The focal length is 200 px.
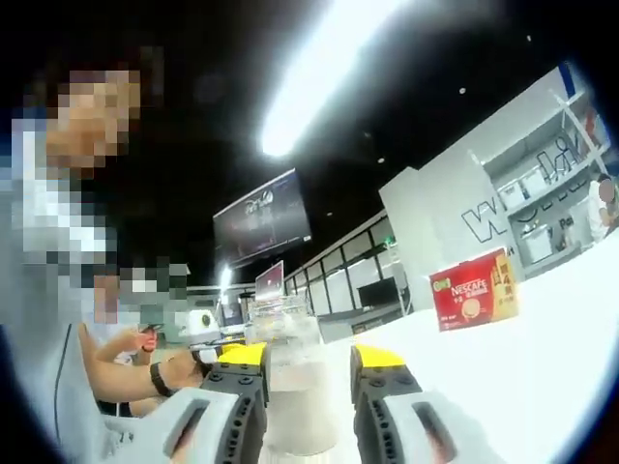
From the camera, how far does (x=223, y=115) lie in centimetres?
153.5

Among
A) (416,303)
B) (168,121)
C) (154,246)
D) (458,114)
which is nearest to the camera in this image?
(168,121)

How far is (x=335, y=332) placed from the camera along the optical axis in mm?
2439

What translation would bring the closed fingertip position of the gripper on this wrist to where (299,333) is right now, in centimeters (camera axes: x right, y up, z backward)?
(-2.2, -2.2, -5.3)

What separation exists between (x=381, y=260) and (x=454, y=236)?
188.5 cm

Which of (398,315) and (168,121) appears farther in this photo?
(398,315)

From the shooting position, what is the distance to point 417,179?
2580mm

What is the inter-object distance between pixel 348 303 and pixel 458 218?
3.355 meters

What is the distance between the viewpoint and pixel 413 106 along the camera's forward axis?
1.648 m

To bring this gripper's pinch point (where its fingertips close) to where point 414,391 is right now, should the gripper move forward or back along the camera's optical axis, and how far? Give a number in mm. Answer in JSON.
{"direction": "back", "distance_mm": 71}

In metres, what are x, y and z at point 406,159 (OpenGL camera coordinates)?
(1.375, 1.301, -2.506)

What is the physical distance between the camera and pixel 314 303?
19.097ft

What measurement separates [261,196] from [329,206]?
2615mm

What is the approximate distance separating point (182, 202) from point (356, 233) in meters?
3.551

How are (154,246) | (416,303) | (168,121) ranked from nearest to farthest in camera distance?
1. (168,121)
2. (416,303)
3. (154,246)

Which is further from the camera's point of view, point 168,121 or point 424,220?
point 424,220

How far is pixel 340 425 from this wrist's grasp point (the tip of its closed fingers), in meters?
0.162

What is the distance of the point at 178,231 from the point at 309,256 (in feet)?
11.434

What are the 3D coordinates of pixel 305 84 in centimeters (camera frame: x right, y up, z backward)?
(-4.7, 136.4, -127.3)

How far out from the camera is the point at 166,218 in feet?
8.835

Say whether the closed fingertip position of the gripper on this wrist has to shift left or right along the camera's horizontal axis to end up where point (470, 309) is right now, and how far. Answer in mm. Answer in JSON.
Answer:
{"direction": "right", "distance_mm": 397}

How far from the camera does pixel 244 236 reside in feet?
3.155

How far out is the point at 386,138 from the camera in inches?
84.17

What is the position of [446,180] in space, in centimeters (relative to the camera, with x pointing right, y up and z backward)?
(187.9, 97.6, -227.0)

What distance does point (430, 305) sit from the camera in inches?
92.93

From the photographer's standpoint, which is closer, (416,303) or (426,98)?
(426,98)

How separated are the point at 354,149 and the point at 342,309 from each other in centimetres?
389.0
